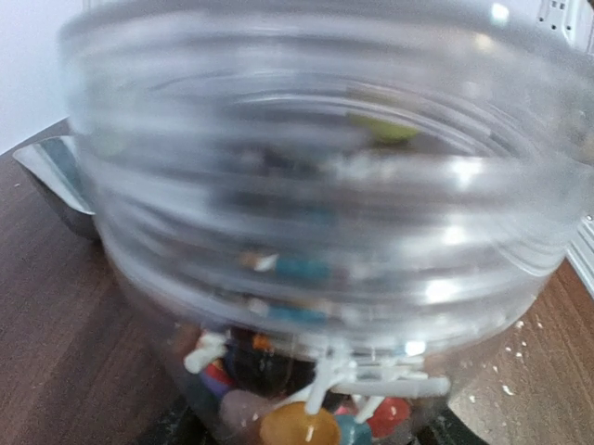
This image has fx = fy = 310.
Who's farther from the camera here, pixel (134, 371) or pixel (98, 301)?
pixel (98, 301)

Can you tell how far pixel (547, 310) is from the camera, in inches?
6.0 inches

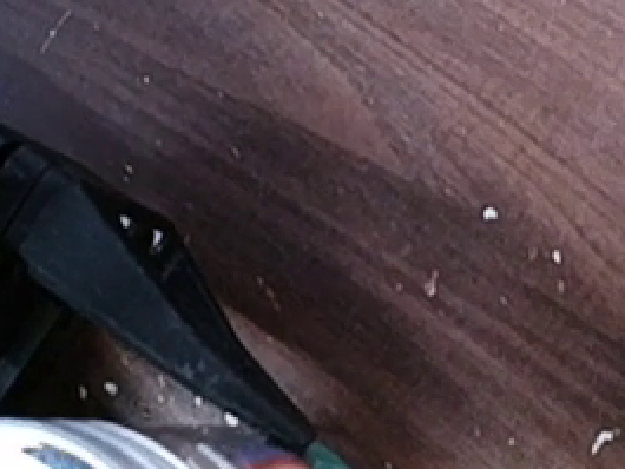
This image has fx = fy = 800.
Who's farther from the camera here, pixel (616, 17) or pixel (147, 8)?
pixel (147, 8)

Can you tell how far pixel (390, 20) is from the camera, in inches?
9.3 inches

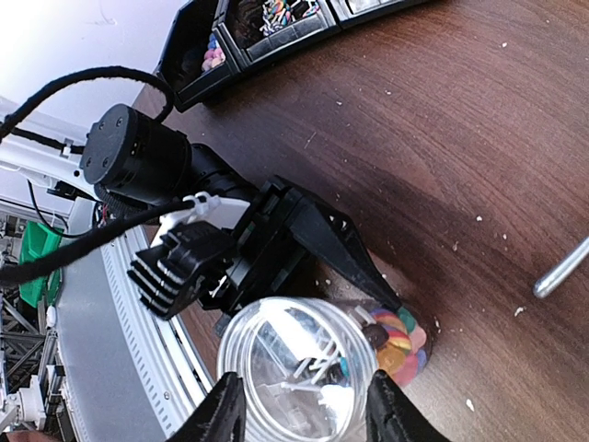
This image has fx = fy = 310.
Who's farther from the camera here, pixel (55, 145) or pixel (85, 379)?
pixel (85, 379)

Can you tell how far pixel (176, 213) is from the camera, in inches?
5.1 inches

